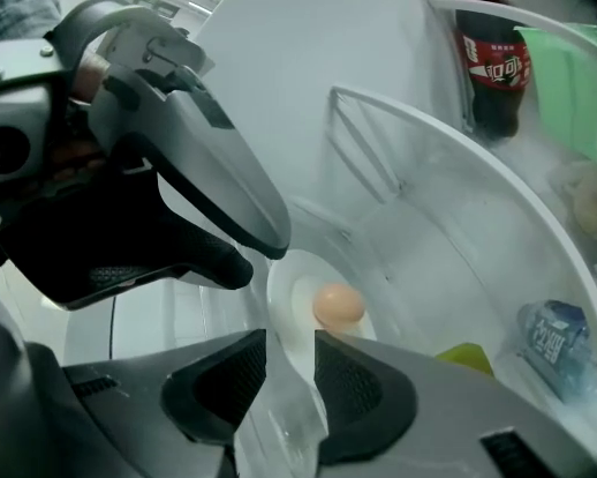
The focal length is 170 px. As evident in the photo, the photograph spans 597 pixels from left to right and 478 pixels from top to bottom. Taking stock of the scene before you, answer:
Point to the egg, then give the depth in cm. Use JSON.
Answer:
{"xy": [338, 304], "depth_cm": 13.6}

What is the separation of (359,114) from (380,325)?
1.169 feet

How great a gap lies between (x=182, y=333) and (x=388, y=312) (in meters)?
0.361

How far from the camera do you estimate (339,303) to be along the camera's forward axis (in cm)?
13.7

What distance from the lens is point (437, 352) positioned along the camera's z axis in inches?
9.31

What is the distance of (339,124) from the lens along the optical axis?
20.5 centimetres

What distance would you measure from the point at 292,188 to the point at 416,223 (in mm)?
261

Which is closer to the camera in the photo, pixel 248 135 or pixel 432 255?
pixel 248 135

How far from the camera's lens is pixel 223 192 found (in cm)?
7.0

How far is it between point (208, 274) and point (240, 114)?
6.50 inches

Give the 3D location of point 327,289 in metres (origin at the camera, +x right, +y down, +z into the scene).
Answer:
(0.026, 0.044, 0.150)

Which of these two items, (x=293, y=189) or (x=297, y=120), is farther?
(x=293, y=189)

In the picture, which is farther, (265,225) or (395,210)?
(395,210)

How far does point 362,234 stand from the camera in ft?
1.305

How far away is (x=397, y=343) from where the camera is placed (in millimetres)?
280

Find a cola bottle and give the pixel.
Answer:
[492,57]

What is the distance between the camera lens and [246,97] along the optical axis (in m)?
0.149

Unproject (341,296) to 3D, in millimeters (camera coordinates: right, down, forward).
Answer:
(36, 47, 139)

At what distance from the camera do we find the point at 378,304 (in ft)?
1.087
